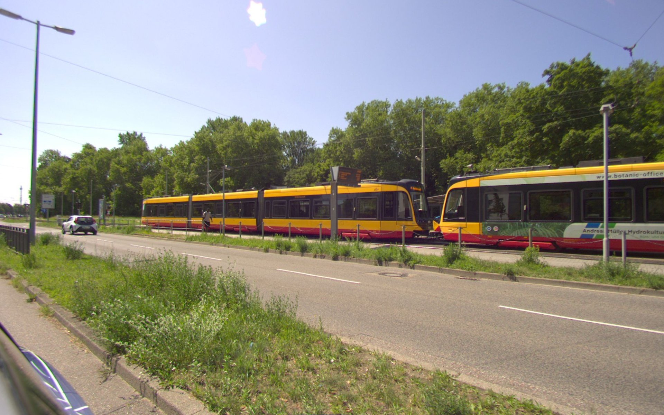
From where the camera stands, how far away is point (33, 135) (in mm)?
13041

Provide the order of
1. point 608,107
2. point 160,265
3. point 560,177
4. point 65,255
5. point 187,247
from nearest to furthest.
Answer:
point 608,107
point 160,265
point 65,255
point 560,177
point 187,247

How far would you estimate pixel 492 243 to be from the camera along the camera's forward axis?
49.6ft

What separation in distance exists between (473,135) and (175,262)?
5115 centimetres

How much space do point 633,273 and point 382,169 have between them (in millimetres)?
52680

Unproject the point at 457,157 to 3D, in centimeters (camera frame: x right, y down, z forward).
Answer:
(2284, -821, 6022)

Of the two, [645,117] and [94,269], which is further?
[645,117]

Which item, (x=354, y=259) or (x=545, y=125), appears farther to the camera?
(x=545, y=125)

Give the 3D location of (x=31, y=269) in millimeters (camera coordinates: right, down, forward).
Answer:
(-7079, 1476, 8271)

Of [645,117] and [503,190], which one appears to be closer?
[503,190]

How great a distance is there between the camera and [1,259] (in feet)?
33.4

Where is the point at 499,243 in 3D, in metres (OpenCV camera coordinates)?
(7.65, 1.61, 15.32)

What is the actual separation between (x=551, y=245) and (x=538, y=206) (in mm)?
3044

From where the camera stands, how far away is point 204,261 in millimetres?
11766

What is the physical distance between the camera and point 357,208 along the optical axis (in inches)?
794

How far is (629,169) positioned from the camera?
12.3 m

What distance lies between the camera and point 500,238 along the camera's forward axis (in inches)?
586

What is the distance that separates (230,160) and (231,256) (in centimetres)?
6809

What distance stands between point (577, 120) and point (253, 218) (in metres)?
29.2

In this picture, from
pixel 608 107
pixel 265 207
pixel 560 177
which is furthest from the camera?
pixel 265 207

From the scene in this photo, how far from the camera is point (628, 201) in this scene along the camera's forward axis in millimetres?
14146

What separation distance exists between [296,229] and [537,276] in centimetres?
1661

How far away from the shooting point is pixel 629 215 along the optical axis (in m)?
14.1
